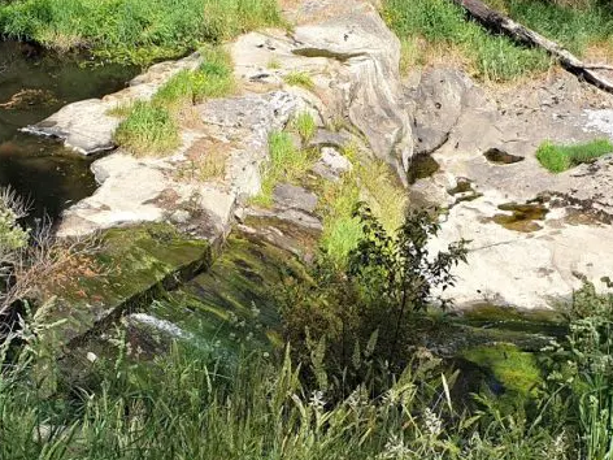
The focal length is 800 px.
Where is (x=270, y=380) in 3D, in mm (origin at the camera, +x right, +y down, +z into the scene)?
(-140, 576, 3039)

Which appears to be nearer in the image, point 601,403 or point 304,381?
point 601,403

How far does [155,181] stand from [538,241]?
4728 millimetres

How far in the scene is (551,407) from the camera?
11.6ft

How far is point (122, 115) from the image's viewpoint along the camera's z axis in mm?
9852

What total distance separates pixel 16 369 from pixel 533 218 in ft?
29.5

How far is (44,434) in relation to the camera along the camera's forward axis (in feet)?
10.6

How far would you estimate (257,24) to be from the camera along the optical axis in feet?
44.8

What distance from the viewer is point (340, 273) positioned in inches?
233

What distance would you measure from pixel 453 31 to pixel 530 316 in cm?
805

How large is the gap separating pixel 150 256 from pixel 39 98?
563cm

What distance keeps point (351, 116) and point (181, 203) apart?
4160 millimetres

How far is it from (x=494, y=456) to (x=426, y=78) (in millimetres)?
11851

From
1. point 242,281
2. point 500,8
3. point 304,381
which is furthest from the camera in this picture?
point 500,8

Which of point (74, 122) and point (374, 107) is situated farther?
point (374, 107)

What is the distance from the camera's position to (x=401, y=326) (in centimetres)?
538

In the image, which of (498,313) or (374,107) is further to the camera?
(374,107)

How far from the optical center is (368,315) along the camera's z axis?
5.36 metres

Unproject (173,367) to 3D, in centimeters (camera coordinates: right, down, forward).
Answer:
(-50, 52, 297)

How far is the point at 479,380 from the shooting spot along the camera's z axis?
22.6ft

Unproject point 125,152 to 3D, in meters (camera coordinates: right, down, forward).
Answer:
(-2.05, -0.87, 8.90)

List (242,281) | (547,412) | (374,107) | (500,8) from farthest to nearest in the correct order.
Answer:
(500,8)
(374,107)
(242,281)
(547,412)

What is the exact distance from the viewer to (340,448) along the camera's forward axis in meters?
2.89
